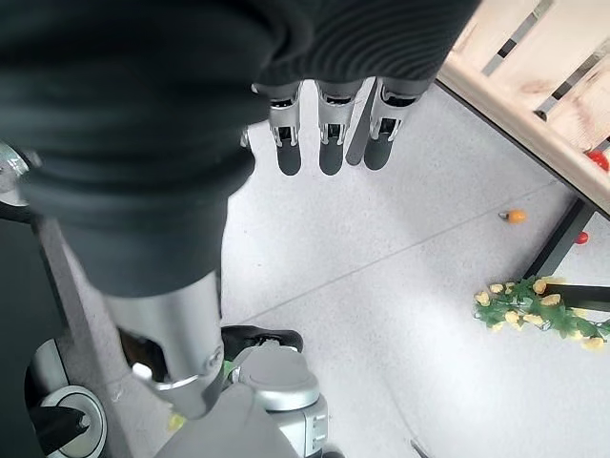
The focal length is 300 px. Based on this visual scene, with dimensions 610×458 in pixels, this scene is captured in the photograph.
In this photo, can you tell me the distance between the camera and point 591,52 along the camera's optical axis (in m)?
0.266

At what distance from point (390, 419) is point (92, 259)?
686 mm

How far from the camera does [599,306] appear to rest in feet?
1.465

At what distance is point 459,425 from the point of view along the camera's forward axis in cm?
60.2

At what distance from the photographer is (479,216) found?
66.8 cm

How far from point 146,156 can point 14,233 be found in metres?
0.681

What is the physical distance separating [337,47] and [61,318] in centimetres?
73.0

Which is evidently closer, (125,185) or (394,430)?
(125,185)

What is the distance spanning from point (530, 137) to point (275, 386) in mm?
330

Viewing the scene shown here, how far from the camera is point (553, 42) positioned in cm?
27.5

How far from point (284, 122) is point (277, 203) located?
526 mm

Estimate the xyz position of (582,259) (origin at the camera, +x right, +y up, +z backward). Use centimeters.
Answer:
(63.4, -3.1, -64.7)

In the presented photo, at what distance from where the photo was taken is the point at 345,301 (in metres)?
0.639

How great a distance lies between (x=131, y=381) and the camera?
1.940 ft

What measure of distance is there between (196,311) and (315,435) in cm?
27.5

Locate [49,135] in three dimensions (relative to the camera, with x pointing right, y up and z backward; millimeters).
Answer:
(-37, 17, -46)

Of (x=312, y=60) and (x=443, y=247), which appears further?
(x=443, y=247)

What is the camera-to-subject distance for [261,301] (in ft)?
2.089

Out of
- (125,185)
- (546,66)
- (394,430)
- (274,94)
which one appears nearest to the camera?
(125,185)

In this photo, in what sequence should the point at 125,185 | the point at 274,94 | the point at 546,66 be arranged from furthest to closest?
the point at 546,66
the point at 274,94
the point at 125,185

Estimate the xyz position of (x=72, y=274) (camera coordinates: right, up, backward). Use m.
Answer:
(-0.447, -0.061, -0.618)

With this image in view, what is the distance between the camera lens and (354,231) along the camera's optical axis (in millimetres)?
664

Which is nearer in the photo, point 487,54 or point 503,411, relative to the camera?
point 487,54
